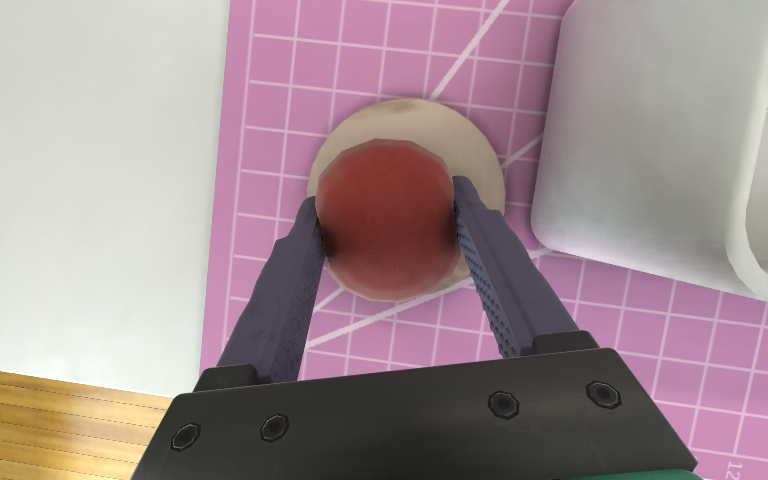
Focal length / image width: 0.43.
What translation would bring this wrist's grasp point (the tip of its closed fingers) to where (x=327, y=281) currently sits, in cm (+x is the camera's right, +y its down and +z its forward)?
(-3.5, 4.3, 3.7)

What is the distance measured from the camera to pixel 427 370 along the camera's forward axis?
6.2cm

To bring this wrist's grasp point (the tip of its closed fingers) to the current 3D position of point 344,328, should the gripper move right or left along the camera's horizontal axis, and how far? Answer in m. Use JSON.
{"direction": "left", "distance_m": 0.025}

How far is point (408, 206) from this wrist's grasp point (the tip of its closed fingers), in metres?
0.039

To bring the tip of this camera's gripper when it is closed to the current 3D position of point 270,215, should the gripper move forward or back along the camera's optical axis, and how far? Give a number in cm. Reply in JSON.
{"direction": "forward", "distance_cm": 3.6}

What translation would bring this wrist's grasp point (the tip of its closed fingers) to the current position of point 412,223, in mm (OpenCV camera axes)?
(9, 12, -36)

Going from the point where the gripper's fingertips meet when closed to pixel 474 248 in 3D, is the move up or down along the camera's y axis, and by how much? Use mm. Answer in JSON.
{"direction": "down", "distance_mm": 21}

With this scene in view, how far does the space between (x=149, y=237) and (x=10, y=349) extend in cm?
12.1

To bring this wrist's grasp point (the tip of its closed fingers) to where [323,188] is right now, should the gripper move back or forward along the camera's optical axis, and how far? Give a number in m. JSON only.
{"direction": "back", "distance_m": 0.030}

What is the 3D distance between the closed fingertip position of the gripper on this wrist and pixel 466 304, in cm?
8.0

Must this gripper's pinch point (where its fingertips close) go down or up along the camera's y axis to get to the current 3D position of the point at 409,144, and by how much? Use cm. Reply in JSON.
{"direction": "up", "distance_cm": 1.9}

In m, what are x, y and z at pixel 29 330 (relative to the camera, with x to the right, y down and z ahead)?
(-0.226, 0.058, 0.221)

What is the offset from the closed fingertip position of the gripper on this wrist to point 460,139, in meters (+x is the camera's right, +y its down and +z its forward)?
(0.040, -0.036, 0.020)

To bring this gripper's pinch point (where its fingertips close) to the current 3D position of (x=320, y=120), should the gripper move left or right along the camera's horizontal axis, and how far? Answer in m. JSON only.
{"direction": "left", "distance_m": 0.037}

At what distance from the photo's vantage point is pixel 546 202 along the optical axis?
0.559 feet

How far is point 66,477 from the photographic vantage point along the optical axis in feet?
3.284

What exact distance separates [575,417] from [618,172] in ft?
0.309

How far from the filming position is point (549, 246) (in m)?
0.182

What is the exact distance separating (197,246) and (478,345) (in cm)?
17.8

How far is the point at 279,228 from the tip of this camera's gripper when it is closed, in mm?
73
